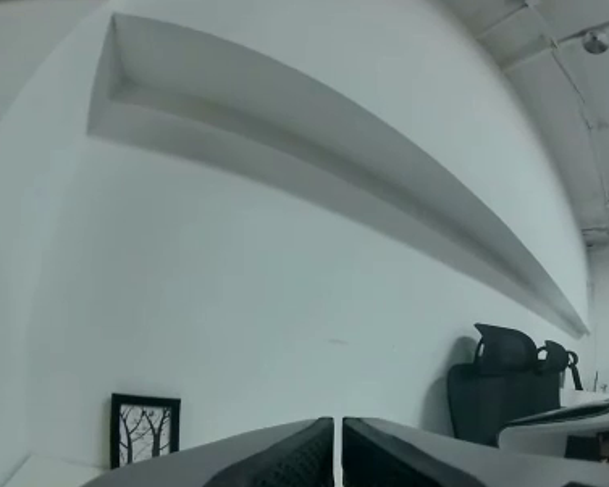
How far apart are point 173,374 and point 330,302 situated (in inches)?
12.92

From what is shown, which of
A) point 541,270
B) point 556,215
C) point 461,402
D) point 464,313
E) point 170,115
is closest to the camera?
point 170,115

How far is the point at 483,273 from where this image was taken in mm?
832

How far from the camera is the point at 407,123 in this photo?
502mm

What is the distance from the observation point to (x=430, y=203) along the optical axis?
0.69m

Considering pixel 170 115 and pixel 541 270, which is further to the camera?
pixel 541 270

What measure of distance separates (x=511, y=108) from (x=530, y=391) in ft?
5.11

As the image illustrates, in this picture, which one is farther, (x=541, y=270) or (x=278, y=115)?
(x=541, y=270)

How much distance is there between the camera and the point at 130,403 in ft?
0.95

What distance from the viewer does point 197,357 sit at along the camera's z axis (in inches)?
14.48

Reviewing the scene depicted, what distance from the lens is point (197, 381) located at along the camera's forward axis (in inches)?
13.95

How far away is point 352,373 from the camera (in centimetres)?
47.9

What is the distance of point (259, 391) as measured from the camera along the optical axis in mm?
390

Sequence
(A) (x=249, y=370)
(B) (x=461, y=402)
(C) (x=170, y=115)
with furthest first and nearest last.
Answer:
(B) (x=461, y=402), (C) (x=170, y=115), (A) (x=249, y=370)

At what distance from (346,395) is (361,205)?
455 millimetres

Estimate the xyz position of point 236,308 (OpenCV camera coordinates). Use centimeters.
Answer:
(-12.2, 11.2, 41.8)

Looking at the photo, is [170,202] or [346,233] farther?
[346,233]

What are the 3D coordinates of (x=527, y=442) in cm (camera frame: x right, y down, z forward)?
(14.7, 12.6, 8.6)

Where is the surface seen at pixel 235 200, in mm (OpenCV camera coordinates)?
(-131, -83, 469)

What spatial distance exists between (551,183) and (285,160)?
208.5 cm

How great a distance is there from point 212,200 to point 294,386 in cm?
38.5

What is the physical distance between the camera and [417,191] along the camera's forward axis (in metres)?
0.65

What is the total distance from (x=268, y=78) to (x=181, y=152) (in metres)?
0.21
